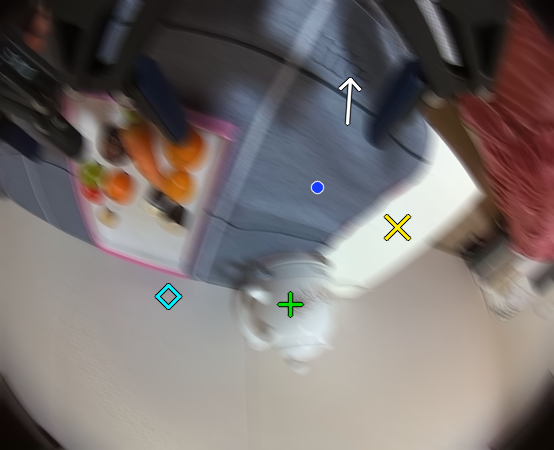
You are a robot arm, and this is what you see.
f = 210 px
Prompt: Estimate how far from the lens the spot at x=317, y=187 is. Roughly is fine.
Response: About 0.25 m from the camera.

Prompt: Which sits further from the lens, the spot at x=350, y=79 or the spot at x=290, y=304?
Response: The spot at x=290, y=304 is the farther one.

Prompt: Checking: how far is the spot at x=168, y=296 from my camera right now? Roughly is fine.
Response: Looks like 0.36 m.

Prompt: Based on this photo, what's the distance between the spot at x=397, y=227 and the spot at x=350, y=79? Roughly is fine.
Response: ~0.27 m

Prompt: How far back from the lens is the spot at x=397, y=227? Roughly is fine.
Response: Depth: 0.33 m.

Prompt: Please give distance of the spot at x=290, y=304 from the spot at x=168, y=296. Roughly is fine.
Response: Estimated: 0.25 m.

